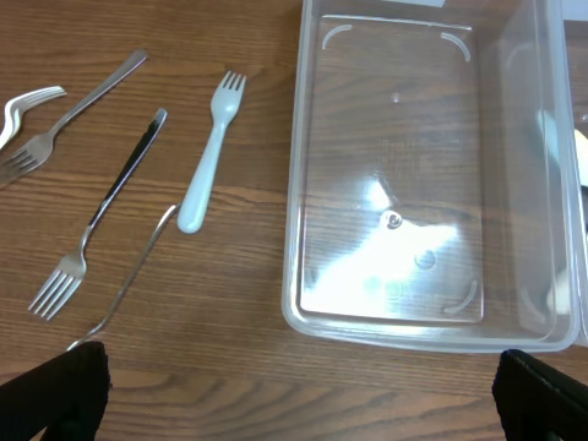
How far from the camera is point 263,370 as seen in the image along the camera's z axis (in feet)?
1.058

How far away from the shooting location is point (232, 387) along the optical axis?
319mm

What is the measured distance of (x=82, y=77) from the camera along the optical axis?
1.248ft

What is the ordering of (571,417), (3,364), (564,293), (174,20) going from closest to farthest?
(571,417), (564,293), (3,364), (174,20)

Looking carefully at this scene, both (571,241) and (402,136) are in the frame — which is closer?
(571,241)

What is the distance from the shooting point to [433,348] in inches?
9.42

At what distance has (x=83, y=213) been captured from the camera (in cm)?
35.0

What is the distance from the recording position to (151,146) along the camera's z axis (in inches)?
14.38

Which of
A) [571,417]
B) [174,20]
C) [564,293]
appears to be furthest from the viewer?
[174,20]

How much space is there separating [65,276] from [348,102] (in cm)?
29.4

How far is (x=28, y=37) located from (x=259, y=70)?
0.226 m

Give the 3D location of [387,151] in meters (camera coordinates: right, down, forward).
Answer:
(0.087, -0.064, 0.367)

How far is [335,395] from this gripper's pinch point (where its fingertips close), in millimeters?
250

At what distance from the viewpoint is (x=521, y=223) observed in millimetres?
350

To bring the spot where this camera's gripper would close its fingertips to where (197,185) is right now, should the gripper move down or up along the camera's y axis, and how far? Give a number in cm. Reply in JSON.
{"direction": "up", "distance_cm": 6.5}

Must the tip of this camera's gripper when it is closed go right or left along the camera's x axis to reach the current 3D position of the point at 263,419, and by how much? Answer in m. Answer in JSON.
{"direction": "left", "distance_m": 0.025}

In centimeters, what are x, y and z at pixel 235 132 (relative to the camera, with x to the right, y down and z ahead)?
(-5.4, -8.1, 36.9)

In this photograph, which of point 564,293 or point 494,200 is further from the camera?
point 494,200

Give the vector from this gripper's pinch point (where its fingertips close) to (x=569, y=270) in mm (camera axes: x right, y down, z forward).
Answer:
(174, -2, 152)

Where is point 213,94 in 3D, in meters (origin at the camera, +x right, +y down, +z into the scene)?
(-0.076, -0.119, 0.378)

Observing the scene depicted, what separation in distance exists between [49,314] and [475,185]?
0.386 m

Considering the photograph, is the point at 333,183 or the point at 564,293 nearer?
the point at 564,293

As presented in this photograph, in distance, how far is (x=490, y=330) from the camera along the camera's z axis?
330 mm

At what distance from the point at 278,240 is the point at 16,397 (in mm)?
282

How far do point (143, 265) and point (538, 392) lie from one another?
0.317m

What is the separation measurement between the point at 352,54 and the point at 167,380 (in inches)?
13.36

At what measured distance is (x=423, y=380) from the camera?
0.322 meters
